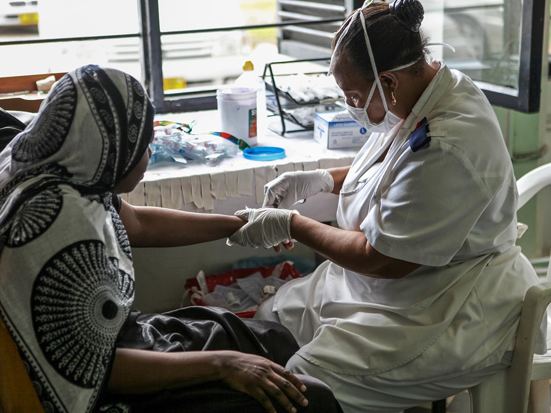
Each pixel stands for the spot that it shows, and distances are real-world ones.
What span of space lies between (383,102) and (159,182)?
2.37ft

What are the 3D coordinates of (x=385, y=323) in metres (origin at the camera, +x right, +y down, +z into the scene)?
(0.27, 0.29, 1.40)

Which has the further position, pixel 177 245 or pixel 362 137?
pixel 362 137

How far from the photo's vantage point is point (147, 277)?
214 centimetres

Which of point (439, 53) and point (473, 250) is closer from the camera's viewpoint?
point (473, 250)

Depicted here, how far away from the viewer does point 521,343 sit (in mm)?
1372

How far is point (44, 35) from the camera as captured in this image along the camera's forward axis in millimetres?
5571

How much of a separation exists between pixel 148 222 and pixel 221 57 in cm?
415

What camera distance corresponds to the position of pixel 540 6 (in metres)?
2.10

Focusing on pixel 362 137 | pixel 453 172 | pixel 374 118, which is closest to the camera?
pixel 453 172

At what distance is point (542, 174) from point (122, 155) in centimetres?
143

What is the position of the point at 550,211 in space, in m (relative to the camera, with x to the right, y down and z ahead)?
(1.62, 0.03, 3.37)

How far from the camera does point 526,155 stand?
118 inches

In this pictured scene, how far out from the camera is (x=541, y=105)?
113 inches

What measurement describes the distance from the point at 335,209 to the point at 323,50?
229 cm

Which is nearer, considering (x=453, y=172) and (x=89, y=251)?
(x=89, y=251)

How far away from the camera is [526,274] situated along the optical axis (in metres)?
1.45

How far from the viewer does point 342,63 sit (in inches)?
55.5

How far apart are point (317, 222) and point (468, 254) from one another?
15.3 inches

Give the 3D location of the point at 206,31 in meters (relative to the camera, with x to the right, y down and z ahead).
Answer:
(-0.32, -0.82, 2.64)

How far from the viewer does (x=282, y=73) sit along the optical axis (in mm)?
2427

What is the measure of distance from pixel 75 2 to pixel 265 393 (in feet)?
16.6

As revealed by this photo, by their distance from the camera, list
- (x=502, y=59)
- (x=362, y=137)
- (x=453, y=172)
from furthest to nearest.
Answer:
1. (x=502, y=59)
2. (x=362, y=137)
3. (x=453, y=172)
